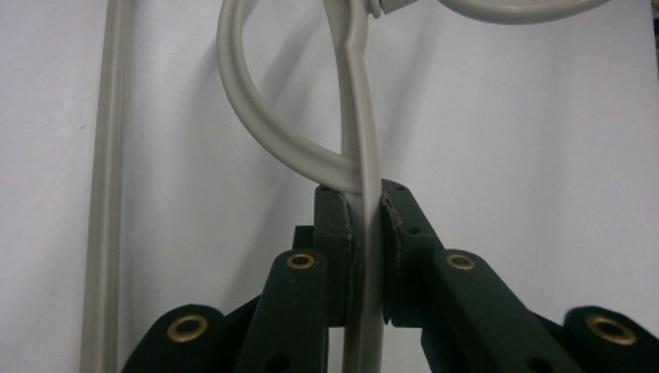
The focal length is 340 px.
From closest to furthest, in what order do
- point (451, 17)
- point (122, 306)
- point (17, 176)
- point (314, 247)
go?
point (314, 247) → point (122, 306) → point (17, 176) → point (451, 17)

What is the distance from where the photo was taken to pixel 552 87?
0.582ft

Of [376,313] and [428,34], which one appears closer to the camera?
[376,313]

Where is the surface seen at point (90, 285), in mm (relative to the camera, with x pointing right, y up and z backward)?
(-81, -34, -114)

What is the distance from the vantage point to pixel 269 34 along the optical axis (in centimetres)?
17.2

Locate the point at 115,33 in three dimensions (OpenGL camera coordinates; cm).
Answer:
(-10.3, 7.4, -16.1)

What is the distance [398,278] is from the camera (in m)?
0.076

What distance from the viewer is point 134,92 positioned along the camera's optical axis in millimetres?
152

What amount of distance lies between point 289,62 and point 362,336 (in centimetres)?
13.1

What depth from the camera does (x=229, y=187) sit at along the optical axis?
139 millimetres

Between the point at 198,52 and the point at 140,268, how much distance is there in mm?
104

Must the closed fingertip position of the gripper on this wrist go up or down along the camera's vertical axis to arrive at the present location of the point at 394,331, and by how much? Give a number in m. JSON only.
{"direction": "down", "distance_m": 0.045}

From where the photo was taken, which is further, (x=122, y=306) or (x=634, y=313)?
(x=634, y=313)

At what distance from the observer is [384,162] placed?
0.151 meters

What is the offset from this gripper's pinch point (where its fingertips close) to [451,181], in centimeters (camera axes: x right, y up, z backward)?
(4.5, 1.0, -3.7)

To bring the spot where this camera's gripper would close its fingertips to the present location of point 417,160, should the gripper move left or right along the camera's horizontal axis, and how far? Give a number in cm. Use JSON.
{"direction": "right", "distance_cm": 3.0}

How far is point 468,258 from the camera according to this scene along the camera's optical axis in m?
0.072

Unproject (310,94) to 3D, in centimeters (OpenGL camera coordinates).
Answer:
(-0.9, 4.4, -16.1)

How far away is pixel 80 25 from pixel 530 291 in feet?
0.778

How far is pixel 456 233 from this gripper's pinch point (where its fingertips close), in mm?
53

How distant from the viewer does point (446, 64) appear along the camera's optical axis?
0.577 ft

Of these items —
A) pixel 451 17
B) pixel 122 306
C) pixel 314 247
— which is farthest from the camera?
pixel 451 17

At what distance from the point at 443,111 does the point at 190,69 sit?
12.3 centimetres

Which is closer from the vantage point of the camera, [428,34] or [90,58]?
[90,58]

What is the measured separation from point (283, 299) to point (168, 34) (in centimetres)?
15.9

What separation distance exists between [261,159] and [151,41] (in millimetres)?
85

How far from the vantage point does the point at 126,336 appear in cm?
9.5
